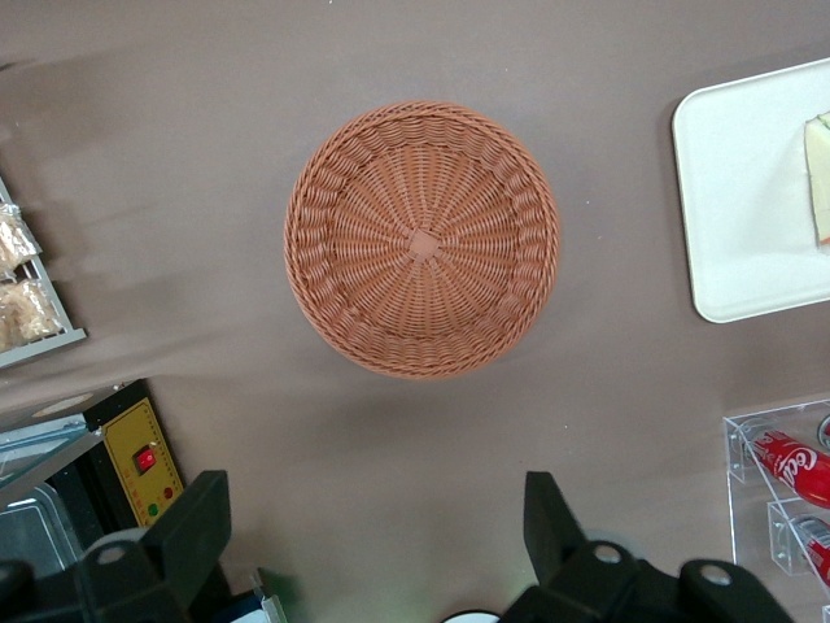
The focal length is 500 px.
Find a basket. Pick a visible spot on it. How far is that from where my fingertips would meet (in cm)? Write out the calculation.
Where the fingertips would meet: at (381, 479), depth ~ 16.3 cm
Basket: at (422, 223), depth ~ 56.6 cm
Ahead = object depth - fingertip depth = 56.6 - 16.3 = 40.3 cm
Right of the fingertips ~ 1.6 cm
Down from the fingertips ~ -15.8 cm
Distance = sqrt(ahead**2 + right**2 + down**2) = sqrt(40.3**2 + 1.6**2 + (-15.8)**2) = 43.3 cm
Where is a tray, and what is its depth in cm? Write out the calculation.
Pixel: (756, 260)
Opposite edges: (749, 78), (775, 310)
Span in the image = sqrt((775 - 749)**2 + (310 - 78)**2) = 233 px
Real span ~ 26.4 cm
Depth = focal length * real span / span in the image = 500 * 26.4 / 233 = 56.7 cm
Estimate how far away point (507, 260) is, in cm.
57.2
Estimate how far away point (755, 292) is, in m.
0.589
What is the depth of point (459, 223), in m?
0.565
